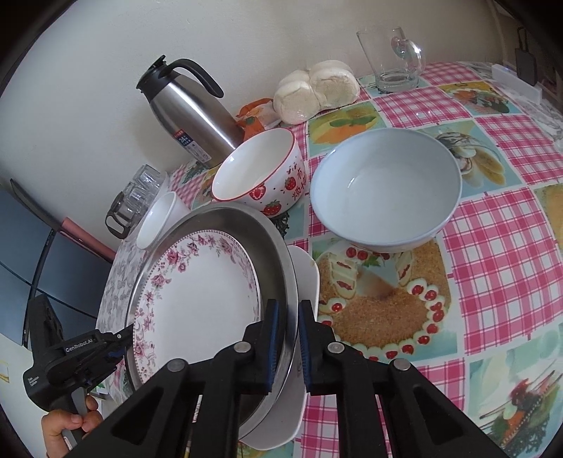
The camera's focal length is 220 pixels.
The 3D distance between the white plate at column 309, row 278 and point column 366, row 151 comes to 12.1 cm.
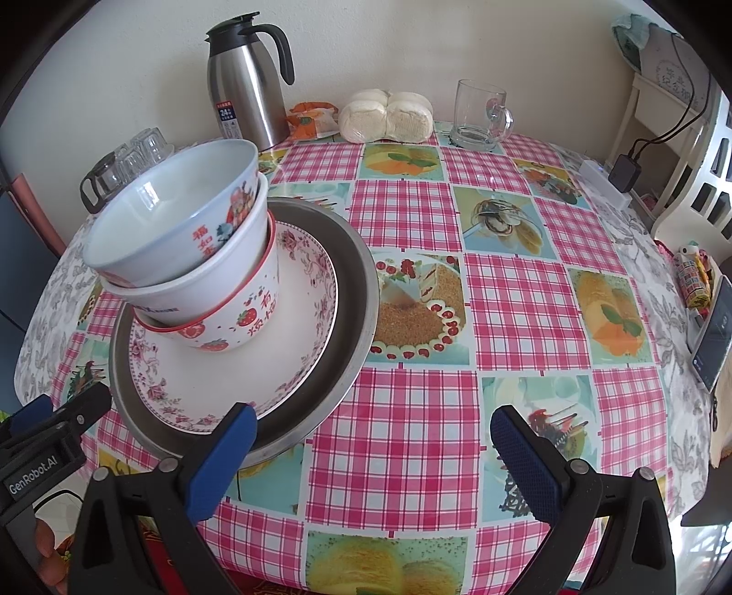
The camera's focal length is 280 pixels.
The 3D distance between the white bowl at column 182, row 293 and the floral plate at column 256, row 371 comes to 8.8 cm.
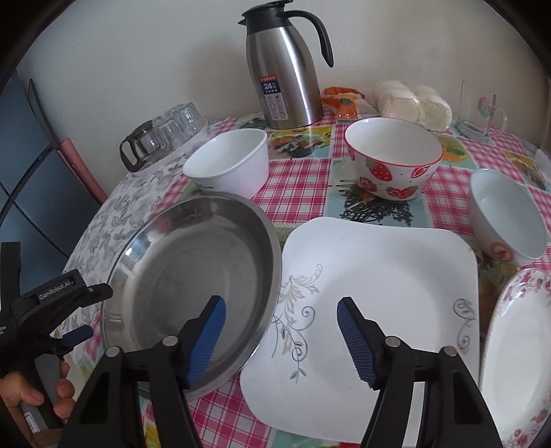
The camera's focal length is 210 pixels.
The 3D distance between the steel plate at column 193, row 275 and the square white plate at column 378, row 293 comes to 18.8 cm.
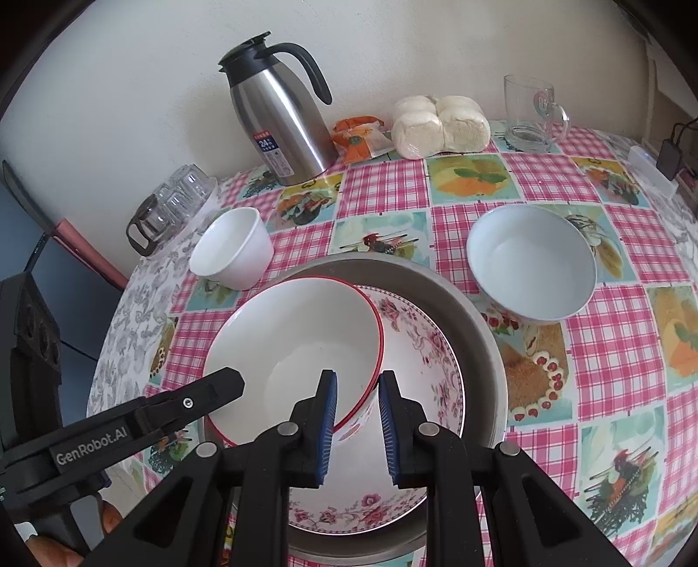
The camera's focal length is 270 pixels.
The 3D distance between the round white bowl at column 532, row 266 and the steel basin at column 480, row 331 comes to 10.0 cm.
